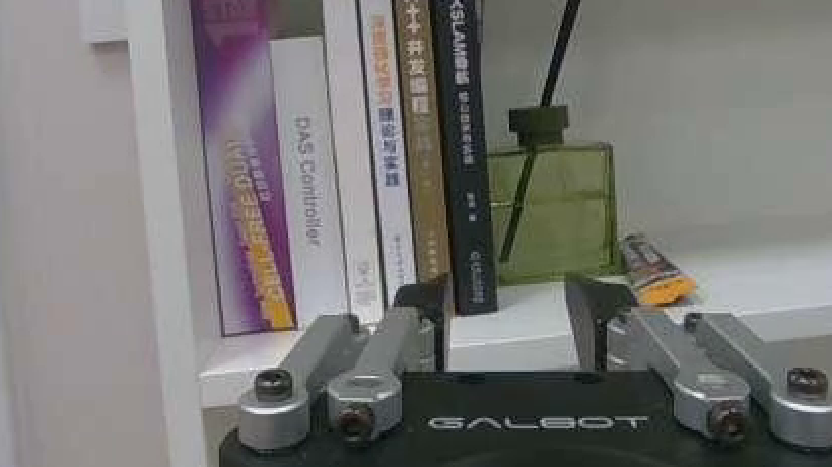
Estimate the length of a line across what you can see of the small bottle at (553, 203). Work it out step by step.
Physical size ≈ 11.5 cm
Opposite edges: (547, 108), (558, 278)
Size in the image = sqrt((558 - 547)^2 + (278 - 108)^2) = 170 px
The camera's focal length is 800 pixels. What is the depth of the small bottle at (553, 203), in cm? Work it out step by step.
Distance = focal length * physical size / size in the image = 800 * 11.5 / 170 = 54.1 cm
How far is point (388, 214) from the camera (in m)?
0.46
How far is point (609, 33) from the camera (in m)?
0.67
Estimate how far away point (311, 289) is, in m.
0.46
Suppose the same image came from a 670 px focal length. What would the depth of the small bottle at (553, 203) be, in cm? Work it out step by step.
Distance = focal length * physical size / size in the image = 670 * 11.5 / 170 = 45.3 cm
